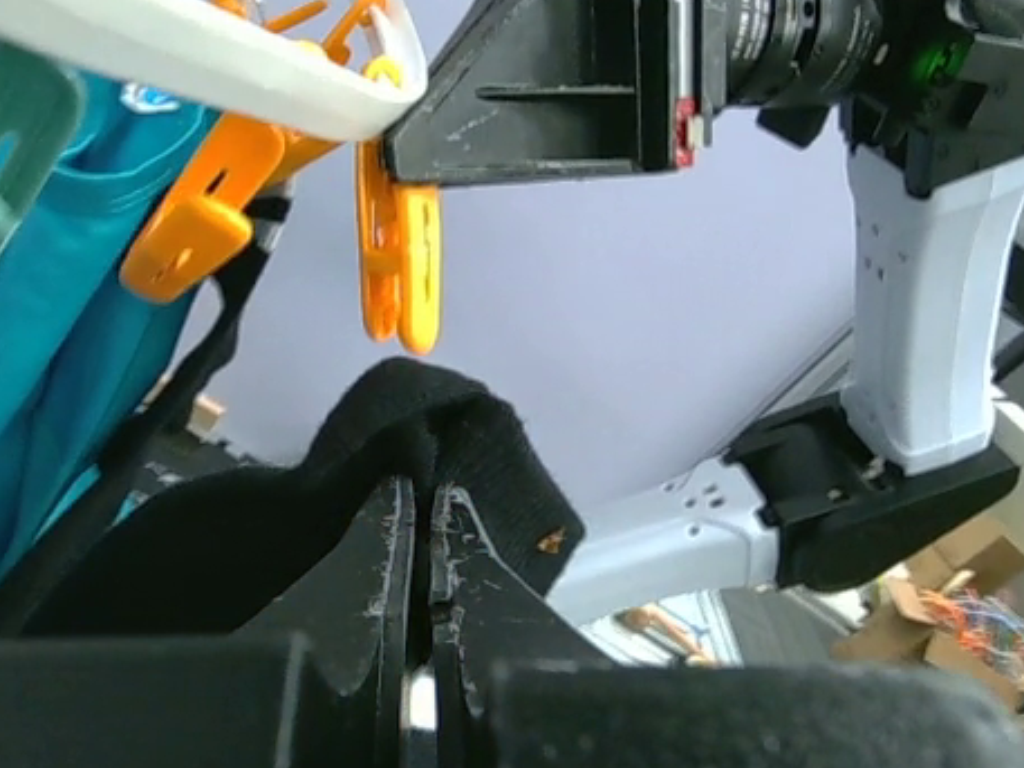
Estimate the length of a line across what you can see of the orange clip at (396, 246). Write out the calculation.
Actual size ≈ 2.2 cm
Edges: (359, 246), (440, 246)
Size in the image = 440 - 359 = 81 px
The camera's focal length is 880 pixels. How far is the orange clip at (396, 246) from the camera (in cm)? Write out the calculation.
Distance from the camera = focal length × actual size / size in the image = 880 × 2.2 / 81 = 23.9 cm
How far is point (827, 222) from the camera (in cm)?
70.1
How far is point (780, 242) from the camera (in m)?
0.709
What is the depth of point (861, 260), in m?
0.400
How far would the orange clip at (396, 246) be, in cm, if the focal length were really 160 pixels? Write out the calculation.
Distance from the camera = focal length × actual size / size in the image = 160 × 2.2 / 81 = 4.3 cm
